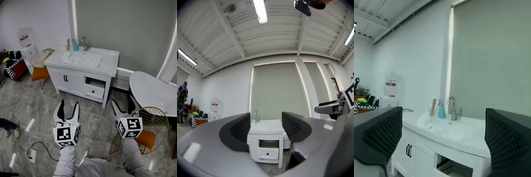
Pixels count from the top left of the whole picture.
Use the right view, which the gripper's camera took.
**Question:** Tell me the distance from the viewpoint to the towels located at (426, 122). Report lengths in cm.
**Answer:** 108 cm from the camera.

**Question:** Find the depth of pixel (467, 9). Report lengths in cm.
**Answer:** It's roughly 129 cm from the lens.

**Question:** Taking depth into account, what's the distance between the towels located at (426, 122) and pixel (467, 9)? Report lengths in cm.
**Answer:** They're about 159 cm apart.

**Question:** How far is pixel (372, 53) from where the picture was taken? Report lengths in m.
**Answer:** Looks like 3.70 m.

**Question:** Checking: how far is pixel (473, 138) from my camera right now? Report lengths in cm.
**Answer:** Somewhere near 76 cm.

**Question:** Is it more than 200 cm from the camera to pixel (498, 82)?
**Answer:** No

